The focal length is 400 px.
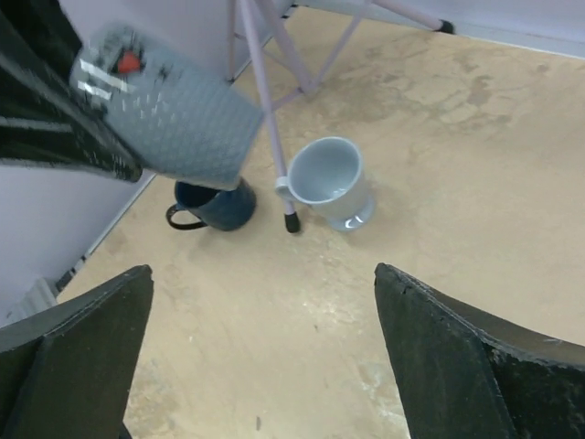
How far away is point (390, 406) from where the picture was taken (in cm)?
39.9

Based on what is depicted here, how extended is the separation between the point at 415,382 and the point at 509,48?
54.5 cm

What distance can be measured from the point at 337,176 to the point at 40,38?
36.3 cm

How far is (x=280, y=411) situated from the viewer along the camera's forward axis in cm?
43.8

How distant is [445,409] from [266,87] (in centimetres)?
43.0

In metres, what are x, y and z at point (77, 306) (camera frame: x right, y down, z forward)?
(-0.056, 0.023, 0.098)

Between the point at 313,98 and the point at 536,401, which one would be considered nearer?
the point at 536,401

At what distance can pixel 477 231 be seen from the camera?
0.441 m

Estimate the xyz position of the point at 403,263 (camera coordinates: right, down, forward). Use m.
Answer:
(0.124, 0.050, 0.457)

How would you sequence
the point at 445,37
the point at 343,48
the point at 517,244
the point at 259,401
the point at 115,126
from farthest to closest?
the point at 343,48, the point at 445,37, the point at 259,401, the point at 517,244, the point at 115,126

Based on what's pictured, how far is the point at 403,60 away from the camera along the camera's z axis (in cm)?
58.8

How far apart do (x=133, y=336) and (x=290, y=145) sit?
50.6 centimetres

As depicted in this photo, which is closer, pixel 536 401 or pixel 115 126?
pixel 536 401

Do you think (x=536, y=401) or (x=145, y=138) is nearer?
(x=536, y=401)

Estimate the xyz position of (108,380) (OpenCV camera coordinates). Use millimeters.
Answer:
(-50, 43, 103)

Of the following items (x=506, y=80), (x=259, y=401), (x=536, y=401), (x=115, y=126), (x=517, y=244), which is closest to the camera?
(x=536, y=401)

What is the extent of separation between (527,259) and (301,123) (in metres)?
0.355

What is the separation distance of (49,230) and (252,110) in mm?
628

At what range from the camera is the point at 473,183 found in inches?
18.39

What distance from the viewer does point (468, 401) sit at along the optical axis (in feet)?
0.281

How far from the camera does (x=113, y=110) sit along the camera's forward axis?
0.176 meters

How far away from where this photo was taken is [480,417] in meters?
0.081

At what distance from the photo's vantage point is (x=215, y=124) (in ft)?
0.623
